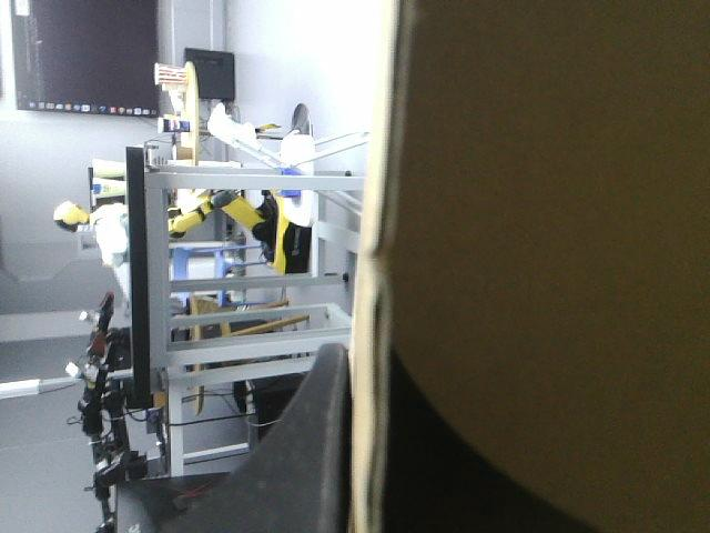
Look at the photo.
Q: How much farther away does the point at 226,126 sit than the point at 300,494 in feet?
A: 6.9 feet
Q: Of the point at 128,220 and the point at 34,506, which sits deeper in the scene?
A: the point at 34,506
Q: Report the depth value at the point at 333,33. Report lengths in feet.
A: 9.4 feet
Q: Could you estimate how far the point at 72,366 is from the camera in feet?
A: 6.5 feet
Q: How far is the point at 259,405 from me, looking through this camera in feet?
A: 7.4 feet
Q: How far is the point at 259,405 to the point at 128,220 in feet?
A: 3.5 feet
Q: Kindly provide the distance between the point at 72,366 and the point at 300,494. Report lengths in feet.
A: 7.2 feet
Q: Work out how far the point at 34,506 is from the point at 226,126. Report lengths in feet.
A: 7.8 feet
